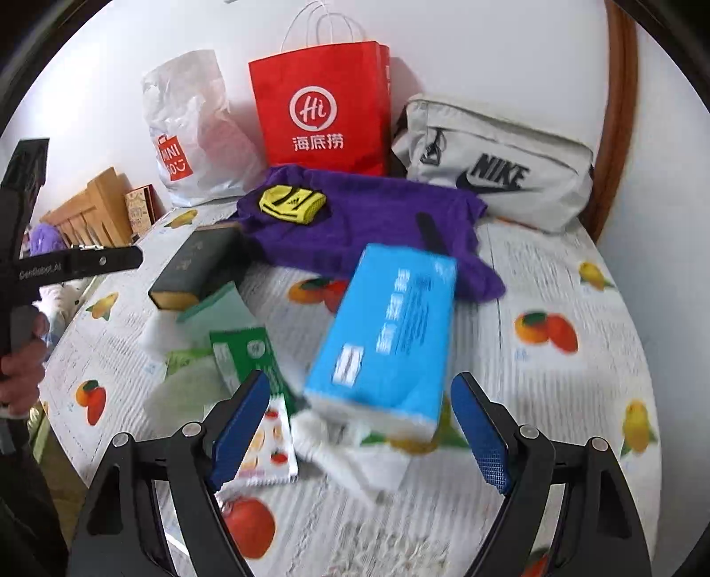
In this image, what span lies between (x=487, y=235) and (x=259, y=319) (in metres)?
0.324

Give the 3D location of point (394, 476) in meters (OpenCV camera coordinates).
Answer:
(0.024, 0.127, 0.168)

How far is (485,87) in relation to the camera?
36.9cm

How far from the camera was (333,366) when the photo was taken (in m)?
0.172

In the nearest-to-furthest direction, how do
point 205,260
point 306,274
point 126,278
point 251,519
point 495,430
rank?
point 495,430, point 251,519, point 205,260, point 306,274, point 126,278

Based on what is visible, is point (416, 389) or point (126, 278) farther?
point (126, 278)

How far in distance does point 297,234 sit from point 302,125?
22.0 centimetres

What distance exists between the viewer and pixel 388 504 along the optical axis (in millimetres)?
154

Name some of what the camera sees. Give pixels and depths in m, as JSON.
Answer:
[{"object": "dark green box", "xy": [199, 270], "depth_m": 0.241}, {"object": "purple towel", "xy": [368, 231], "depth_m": 0.364}, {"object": "blue tissue pack", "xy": [386, 333], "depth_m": 0.185}, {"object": "red paper bag", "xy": [320, 106], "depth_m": 0.369}, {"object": "black strap", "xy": [432, 233], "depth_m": 0.353}, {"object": "white Miniso bag", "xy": [191, 132], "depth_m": 0.344}]

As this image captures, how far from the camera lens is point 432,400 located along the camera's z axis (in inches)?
6.11

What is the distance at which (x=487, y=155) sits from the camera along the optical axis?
0.338 metres

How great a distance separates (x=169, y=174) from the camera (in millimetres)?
420

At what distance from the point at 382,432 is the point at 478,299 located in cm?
16.9

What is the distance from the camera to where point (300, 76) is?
330 millimetres

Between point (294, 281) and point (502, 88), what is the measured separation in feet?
1.754

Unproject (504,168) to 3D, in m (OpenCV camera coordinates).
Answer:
(0.219, -0.203, 0.338)

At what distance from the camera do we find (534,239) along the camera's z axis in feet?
1.167

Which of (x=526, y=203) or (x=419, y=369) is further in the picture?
(x=526, y=203)
